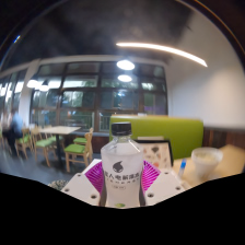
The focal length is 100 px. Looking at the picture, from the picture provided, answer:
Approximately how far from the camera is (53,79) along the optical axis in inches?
92.52

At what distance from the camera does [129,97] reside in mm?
2678

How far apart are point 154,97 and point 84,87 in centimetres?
213.2

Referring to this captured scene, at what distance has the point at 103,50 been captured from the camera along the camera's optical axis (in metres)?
2.07

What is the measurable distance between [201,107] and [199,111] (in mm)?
74

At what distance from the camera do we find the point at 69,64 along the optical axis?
2.44 meters

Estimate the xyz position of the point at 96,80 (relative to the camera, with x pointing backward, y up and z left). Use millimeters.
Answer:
(-2617, 1254, 793)

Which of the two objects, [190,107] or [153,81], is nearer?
[190,107]

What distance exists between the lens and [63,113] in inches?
100.10

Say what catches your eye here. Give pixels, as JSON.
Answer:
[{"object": "white cup", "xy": [205, 164]}, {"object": "capped water bottle", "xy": [121, 159]}]

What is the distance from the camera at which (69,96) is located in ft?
8.35

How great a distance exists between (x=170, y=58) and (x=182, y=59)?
70.1 cm

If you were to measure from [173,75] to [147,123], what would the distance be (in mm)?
1748

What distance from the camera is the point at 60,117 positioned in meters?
2.53

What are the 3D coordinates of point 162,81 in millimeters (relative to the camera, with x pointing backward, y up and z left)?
(-2689, 1300, -1262)

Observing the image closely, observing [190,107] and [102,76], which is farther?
[102,76]

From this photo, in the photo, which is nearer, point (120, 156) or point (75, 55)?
point (120, 156)

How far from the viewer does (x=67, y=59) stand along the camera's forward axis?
2.00 meters
